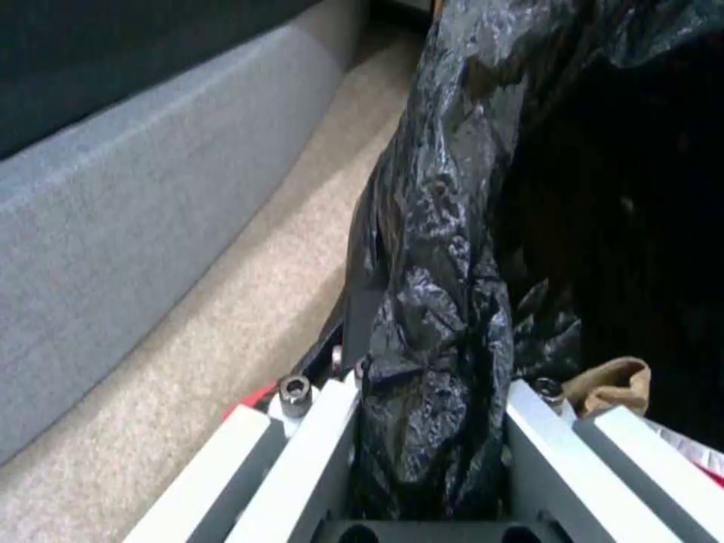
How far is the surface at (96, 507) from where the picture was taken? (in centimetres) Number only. 32.4
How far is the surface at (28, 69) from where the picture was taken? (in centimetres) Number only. 28.6
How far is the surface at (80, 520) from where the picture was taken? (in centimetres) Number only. 31.8
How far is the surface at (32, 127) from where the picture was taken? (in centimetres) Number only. 30.1
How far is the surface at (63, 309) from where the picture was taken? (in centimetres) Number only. 34.1
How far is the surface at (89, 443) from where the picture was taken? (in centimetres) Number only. 35.6
